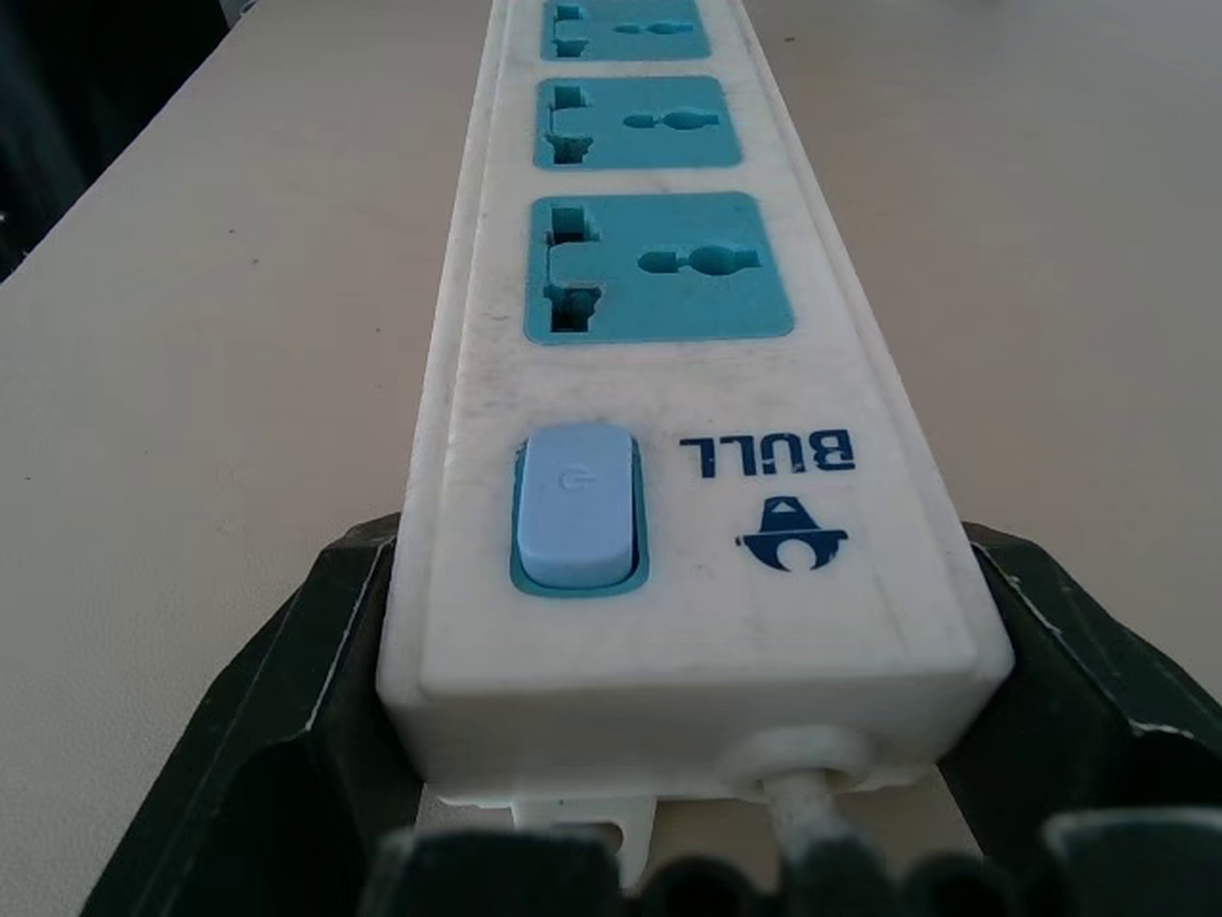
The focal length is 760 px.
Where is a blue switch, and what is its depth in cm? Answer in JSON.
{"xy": [575, 533], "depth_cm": 6.7}
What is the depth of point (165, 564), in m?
0.116
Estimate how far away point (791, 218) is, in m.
0.103
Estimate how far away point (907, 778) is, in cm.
7.6
